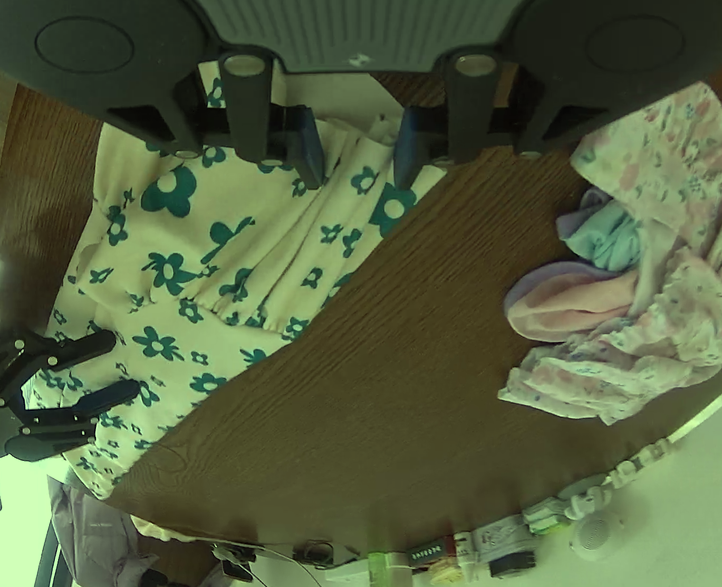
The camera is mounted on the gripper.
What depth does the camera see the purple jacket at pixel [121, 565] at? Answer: 68.2 cm
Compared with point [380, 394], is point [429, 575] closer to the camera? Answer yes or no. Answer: No
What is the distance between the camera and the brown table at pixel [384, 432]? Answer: 32.7 cm
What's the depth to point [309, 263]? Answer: 18.2 cm
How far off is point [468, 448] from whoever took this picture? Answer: 35.7 cm
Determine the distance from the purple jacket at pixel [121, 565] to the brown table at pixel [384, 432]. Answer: 92.8 cm
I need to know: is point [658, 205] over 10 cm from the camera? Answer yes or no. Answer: Yes
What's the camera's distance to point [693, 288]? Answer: 17.3 cm
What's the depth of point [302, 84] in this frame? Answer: 15.3 cm
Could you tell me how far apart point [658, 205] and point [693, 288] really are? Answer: 6.3 cm
